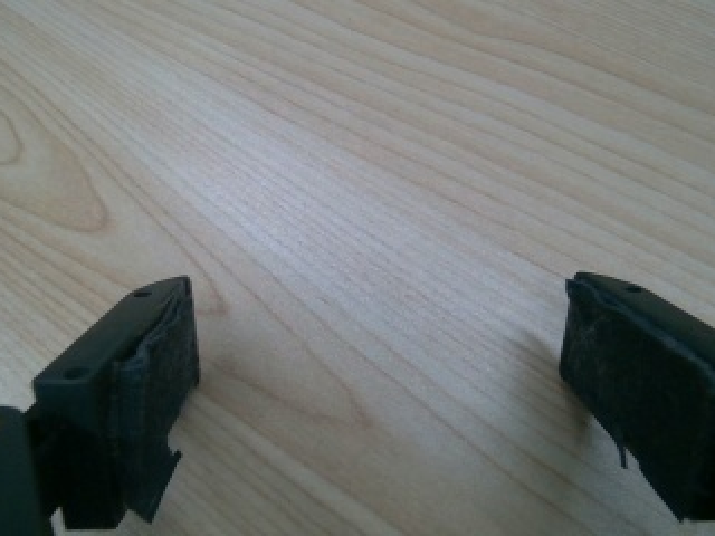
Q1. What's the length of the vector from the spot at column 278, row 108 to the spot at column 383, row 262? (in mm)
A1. About 59 millimetres, straight-line.

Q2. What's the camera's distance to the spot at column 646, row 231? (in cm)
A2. Around 12 centimetres.

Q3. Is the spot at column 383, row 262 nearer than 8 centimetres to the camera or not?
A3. No.

